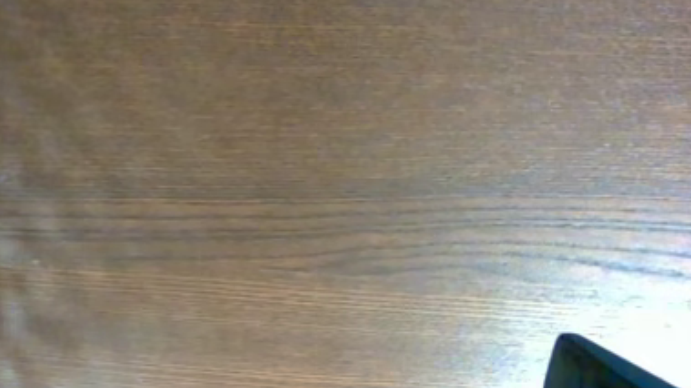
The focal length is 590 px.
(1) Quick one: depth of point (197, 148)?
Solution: 10.9 in
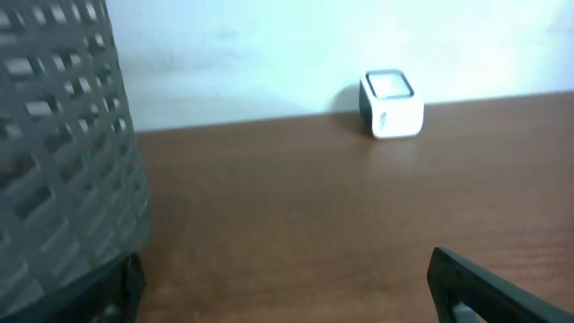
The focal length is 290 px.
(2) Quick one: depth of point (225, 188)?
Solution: 16.4 in
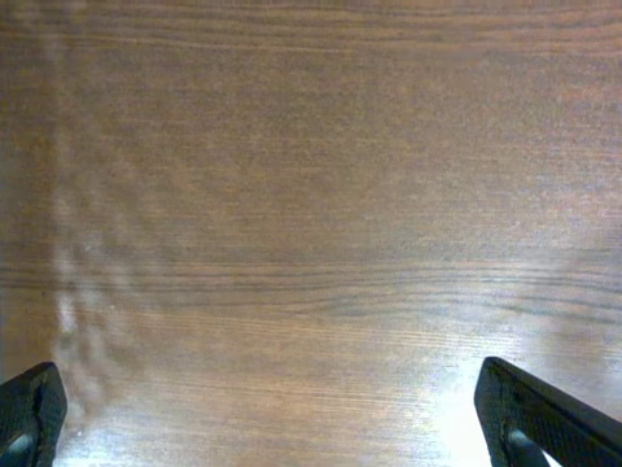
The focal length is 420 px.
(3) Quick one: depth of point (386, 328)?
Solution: 11.6 in
